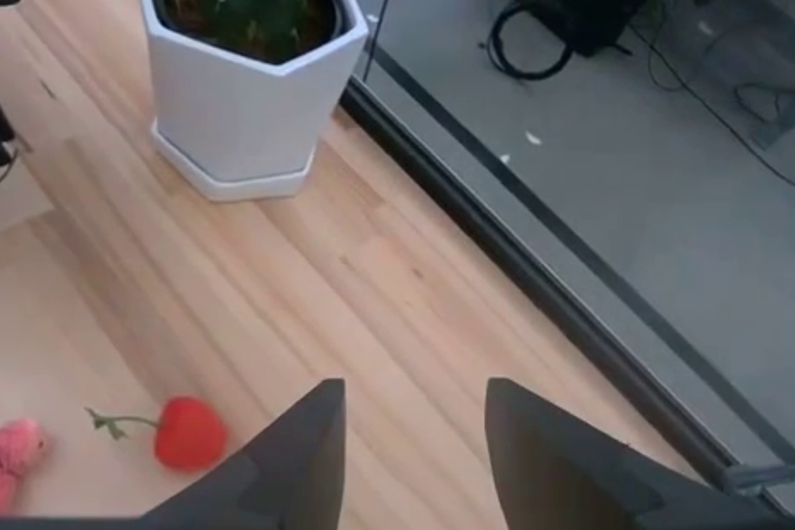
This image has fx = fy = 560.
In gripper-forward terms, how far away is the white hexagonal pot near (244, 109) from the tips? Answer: approx. 25.5 centimetres
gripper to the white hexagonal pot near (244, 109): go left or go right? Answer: left
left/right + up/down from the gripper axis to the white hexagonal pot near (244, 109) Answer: 8.7 centimetres left, 4.7 centimetres up
